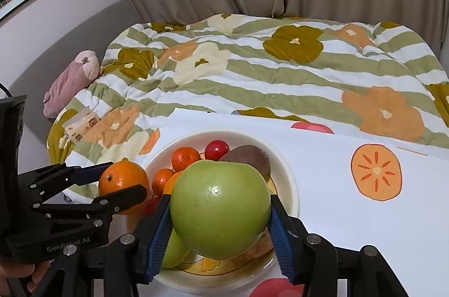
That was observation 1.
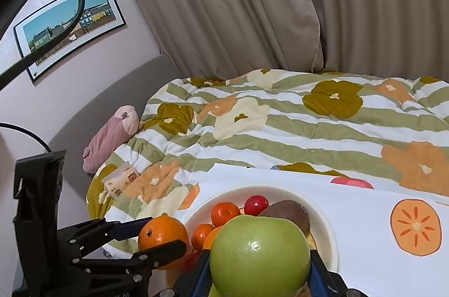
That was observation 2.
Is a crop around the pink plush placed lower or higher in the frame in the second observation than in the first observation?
lower
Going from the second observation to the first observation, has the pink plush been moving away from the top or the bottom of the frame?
the bottom
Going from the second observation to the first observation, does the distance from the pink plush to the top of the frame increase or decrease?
decrease
